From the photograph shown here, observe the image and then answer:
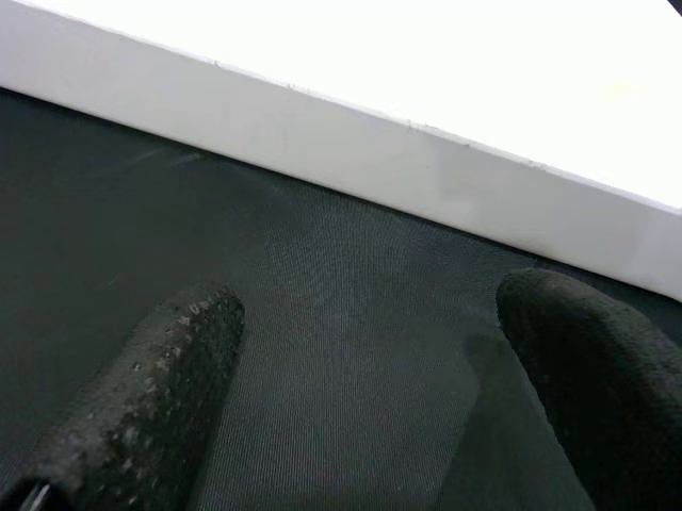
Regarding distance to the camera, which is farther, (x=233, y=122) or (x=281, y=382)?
(x=233, y=122)

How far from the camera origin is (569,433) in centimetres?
7.3

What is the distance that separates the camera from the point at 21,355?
0.10 meters

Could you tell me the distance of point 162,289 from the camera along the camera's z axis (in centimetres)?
11.2

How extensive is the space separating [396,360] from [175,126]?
0.10m

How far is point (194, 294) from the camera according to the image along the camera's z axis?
0.08m

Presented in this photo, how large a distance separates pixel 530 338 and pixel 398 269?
5.5 cm

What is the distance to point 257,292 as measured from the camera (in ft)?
0.39

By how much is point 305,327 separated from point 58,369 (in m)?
0.06

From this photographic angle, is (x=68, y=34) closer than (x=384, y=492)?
No

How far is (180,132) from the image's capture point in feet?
0.48

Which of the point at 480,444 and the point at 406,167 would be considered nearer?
the point at 480,444

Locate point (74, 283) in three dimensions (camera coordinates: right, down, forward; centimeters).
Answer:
(-7.1, 0.7, 11.3)

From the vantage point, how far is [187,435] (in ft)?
0.22

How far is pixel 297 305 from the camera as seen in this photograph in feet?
0.40

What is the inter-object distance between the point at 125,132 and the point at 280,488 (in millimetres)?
121

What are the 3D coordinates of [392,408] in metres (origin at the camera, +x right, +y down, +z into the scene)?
(0.012, 0.038, 0.108)

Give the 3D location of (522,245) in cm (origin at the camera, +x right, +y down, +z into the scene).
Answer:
(5.9, -0.4, 14.3)

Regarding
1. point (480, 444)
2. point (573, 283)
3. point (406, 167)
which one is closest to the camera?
point (573, 283)

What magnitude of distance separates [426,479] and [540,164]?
8.7 cm

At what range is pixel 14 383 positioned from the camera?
97 mm

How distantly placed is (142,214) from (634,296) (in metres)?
0.16

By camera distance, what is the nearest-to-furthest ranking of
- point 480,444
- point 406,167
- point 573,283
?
point 573,283, point 480,444, point 406,167
